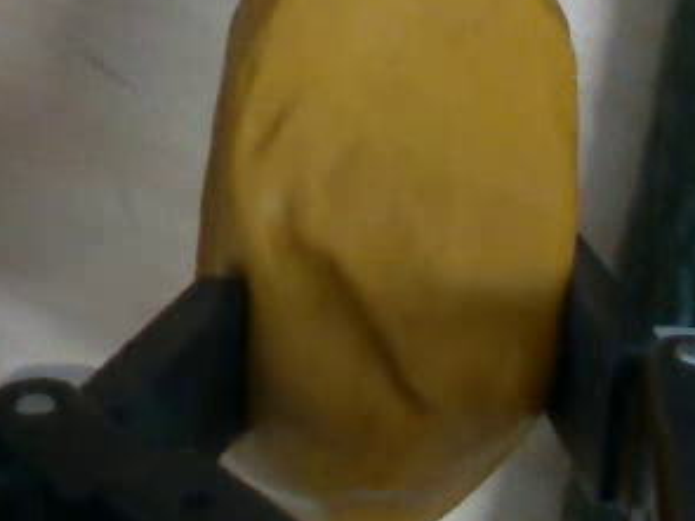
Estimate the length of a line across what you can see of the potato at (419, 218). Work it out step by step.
Actual size: about 4.7 cm
Edge pixels: (201, 218), (576, 218)
Apparent size = 576 - 201 = 375 px
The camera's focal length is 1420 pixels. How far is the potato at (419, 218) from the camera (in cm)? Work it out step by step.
Distance from the camera = focal length * actual size / apparent size = 1420 * 4.7 / 375 = 17.8 cm
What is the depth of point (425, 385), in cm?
17.2
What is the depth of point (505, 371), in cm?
17.4
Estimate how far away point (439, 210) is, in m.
0.173
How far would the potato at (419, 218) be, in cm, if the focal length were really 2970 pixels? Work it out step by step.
Distance from the camera = focal length * actual size / apparent size = 2970 * 4.7 / 375 = 37.2 cm
